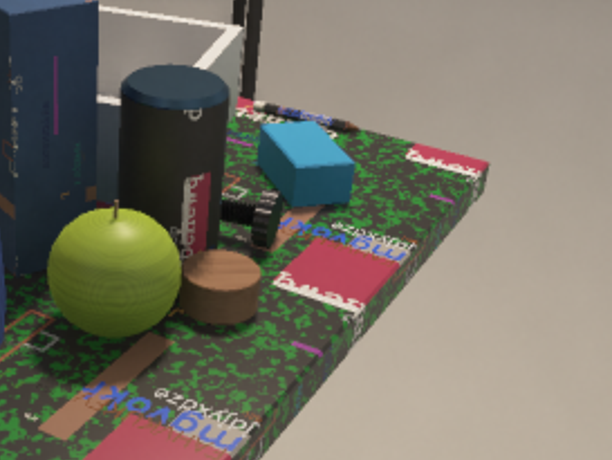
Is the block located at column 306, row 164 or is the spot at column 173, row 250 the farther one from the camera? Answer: The block located at column 306, row 164.
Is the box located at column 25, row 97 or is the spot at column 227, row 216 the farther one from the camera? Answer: The spot at column 227, row 216.
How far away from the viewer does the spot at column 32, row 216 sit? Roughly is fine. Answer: Around 671 mm.
